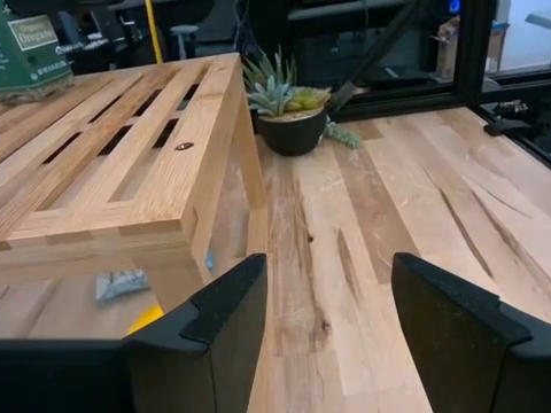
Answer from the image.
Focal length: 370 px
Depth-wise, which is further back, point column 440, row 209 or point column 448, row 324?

Point column 440, row 209

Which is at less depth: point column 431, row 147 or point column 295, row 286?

Point column 295, row 286

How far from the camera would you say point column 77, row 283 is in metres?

0.355 metres

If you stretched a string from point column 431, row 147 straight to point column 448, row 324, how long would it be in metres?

0.467 metres

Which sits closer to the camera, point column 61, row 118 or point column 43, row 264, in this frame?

Point column 43, row 264

